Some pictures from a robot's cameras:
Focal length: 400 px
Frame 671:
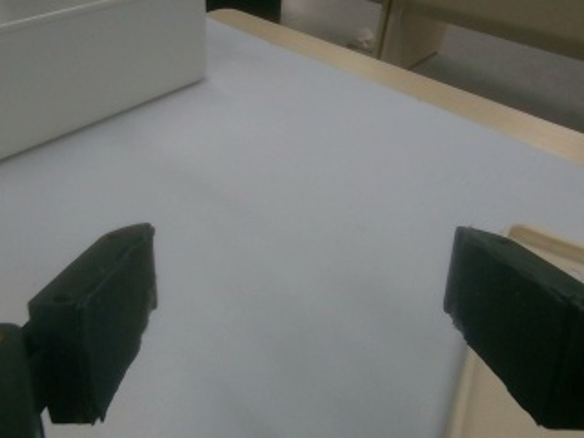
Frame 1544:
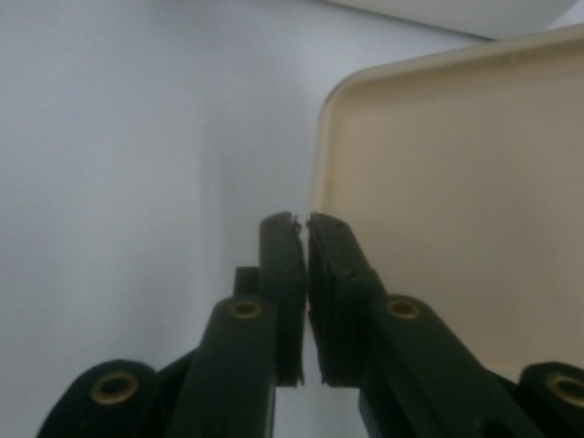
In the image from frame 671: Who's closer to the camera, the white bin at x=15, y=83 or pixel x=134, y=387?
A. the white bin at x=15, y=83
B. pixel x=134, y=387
B

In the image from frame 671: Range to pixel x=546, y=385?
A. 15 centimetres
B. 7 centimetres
B

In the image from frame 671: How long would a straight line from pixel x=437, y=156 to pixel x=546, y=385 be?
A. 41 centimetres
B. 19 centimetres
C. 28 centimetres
C

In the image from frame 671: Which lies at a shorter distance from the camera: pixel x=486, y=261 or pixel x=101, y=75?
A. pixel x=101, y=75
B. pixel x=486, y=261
B

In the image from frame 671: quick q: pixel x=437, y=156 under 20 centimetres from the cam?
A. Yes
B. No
B

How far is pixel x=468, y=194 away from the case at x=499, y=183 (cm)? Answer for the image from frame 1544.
1 centimetre

